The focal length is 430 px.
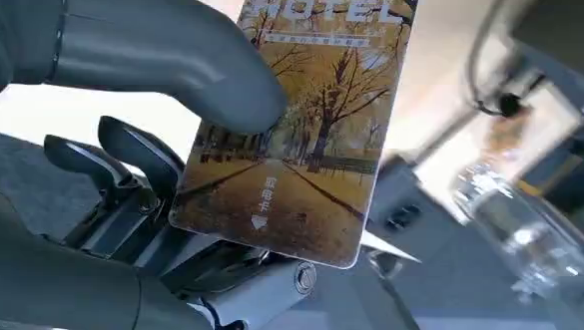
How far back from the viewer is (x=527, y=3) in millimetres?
382

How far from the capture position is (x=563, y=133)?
548 millimetres

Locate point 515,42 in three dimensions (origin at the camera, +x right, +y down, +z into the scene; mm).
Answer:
(196, -107, 390)

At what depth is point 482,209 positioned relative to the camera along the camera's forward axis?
1.696 feet

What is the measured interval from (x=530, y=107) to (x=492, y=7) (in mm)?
163

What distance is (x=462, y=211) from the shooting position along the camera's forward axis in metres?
0.56

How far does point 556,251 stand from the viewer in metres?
0.46

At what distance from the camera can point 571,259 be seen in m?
0.46

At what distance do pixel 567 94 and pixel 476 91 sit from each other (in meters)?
0.14

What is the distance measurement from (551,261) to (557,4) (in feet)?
0.86

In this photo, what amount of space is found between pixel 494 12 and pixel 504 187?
22.5 cm

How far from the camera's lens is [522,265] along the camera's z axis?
473 mm

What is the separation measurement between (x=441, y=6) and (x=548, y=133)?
0.28 m

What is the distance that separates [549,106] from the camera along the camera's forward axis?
50.0cm

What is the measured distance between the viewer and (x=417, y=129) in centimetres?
44.9

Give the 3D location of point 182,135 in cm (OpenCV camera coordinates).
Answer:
(-8.9, -2.4, 34.7)

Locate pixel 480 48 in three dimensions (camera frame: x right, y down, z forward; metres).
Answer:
(0.170, -0.105, 0.400)
